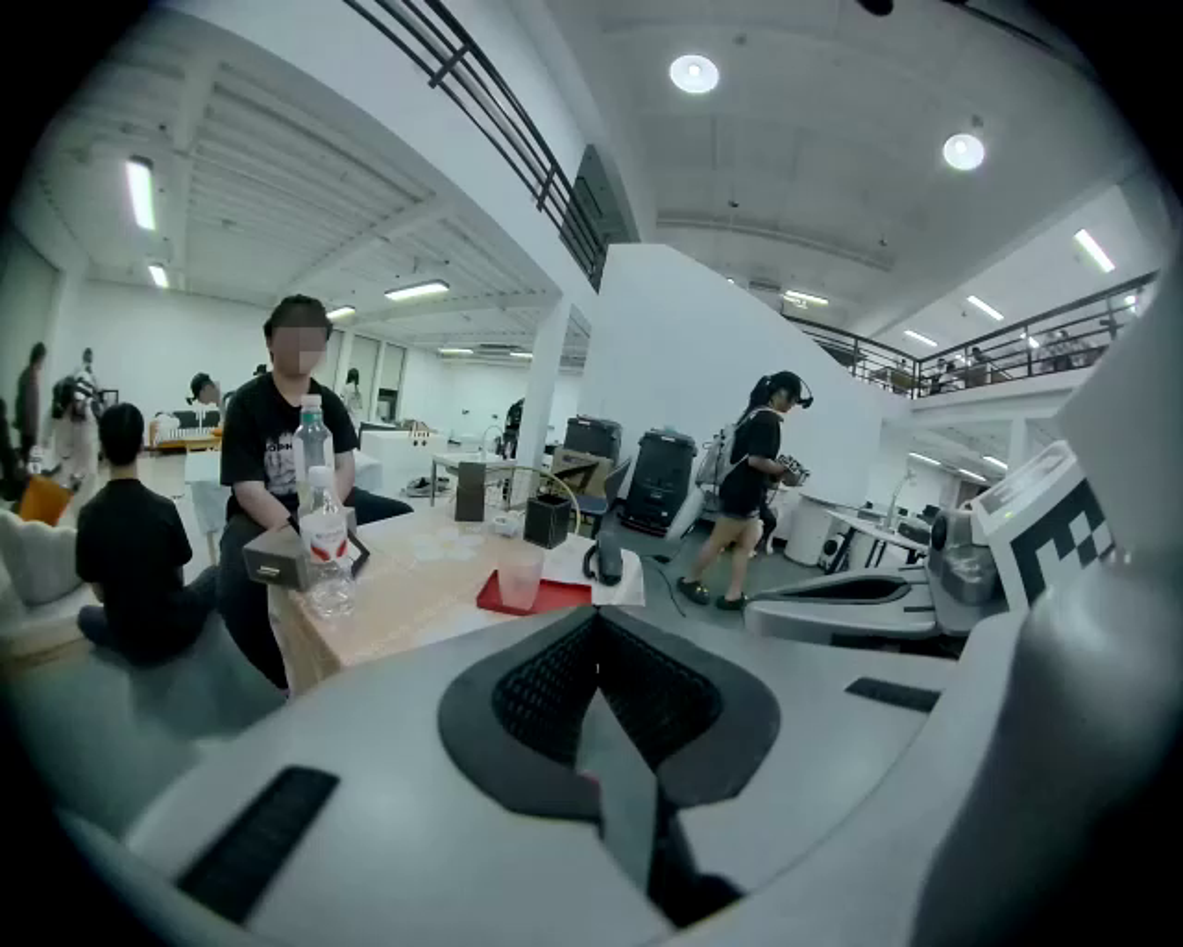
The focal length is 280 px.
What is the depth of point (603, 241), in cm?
348.1
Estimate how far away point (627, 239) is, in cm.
377.2
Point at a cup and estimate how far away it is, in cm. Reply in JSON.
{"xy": [520, 566], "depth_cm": 40.4}
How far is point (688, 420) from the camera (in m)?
3.200
